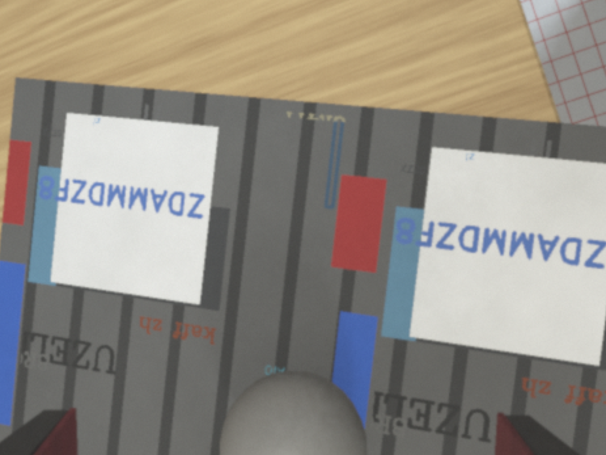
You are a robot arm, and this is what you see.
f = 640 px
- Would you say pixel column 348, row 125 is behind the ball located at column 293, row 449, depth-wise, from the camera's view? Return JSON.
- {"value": true}
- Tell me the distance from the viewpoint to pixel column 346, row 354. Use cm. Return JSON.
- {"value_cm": 32.2}
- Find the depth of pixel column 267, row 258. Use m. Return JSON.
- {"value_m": 0.329}
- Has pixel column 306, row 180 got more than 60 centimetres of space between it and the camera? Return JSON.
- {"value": false}
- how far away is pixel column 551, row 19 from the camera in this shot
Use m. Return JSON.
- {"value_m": 1.029}
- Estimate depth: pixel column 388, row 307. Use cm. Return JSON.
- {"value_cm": 31.8}
